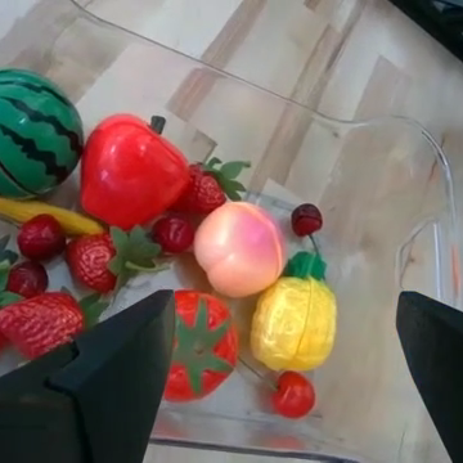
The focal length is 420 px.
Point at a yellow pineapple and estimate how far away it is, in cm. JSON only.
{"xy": [293, 320], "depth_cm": 22.7}
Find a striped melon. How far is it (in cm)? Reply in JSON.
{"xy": [9, 129], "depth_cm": 18.2}
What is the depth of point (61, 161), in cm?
19.9
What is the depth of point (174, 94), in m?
0.292
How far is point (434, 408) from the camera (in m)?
0.090
